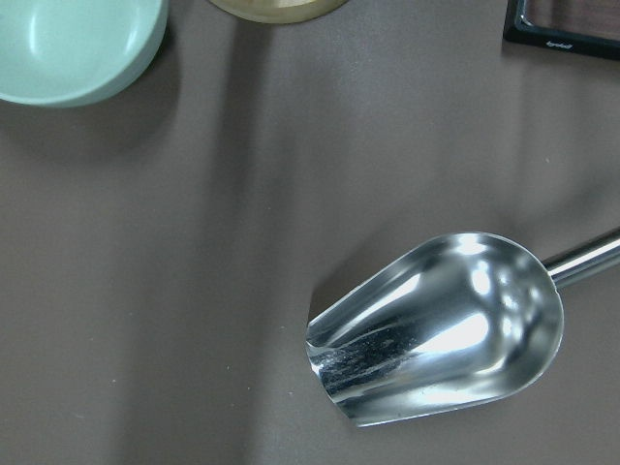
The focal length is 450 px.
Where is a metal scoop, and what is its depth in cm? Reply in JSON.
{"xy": [440, 325], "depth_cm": 26.7}
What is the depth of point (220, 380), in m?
0.288
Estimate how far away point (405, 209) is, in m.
0.289
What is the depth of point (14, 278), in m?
0.291
